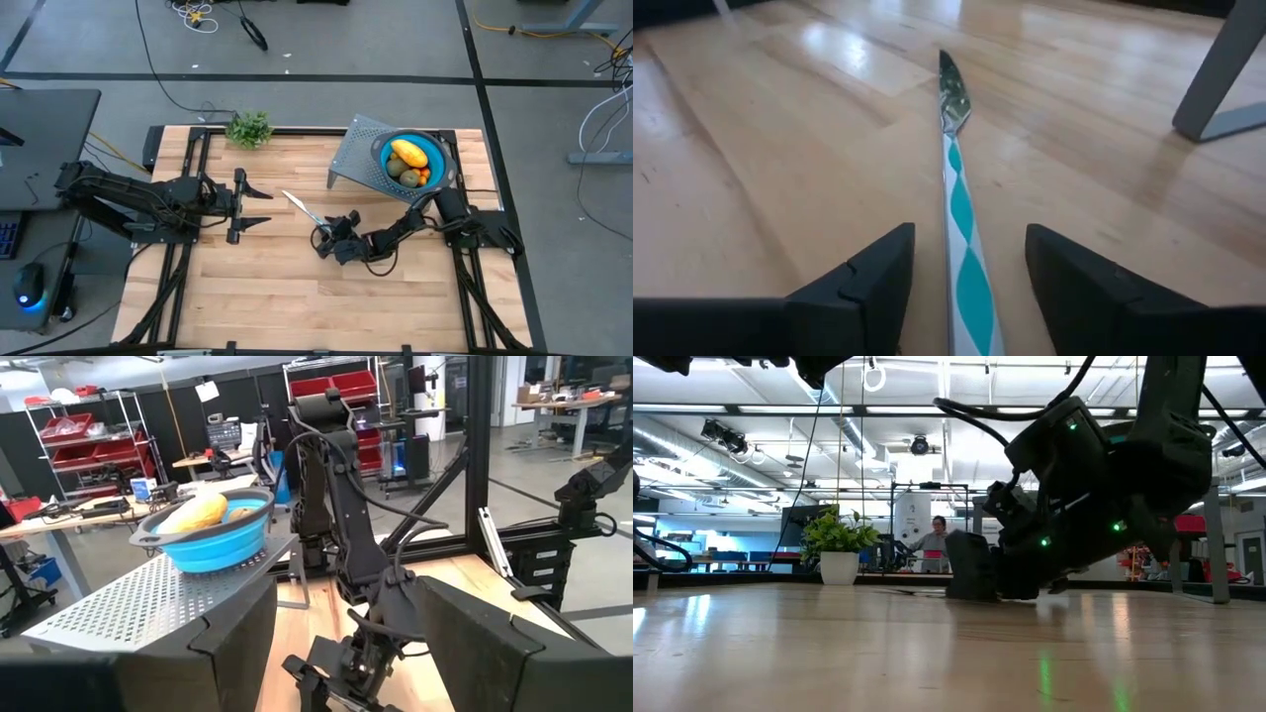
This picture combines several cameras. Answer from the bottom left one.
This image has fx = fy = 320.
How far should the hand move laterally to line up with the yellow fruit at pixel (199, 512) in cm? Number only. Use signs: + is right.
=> -18.4
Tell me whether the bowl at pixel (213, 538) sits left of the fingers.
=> Yes
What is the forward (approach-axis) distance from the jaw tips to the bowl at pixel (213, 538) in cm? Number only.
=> 28.9
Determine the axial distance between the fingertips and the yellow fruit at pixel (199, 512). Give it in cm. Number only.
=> 34.6
